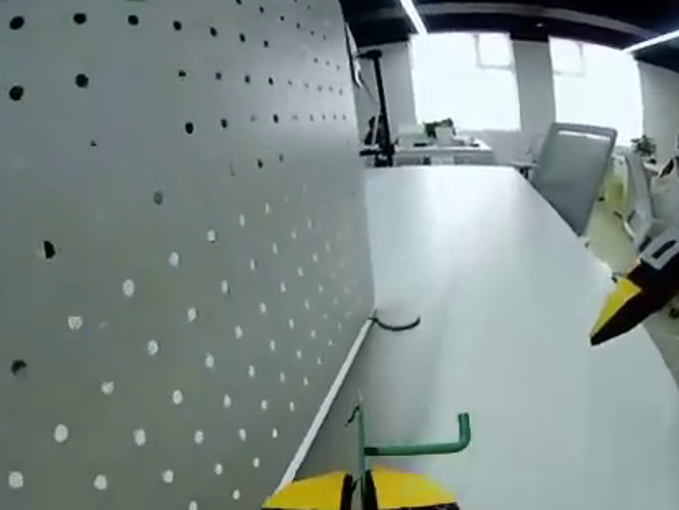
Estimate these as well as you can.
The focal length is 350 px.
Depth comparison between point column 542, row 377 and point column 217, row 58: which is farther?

Point column 542, row 377 sits farther back.

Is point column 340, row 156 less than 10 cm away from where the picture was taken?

No.

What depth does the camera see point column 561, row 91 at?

Its depth is about 420.8 cm.

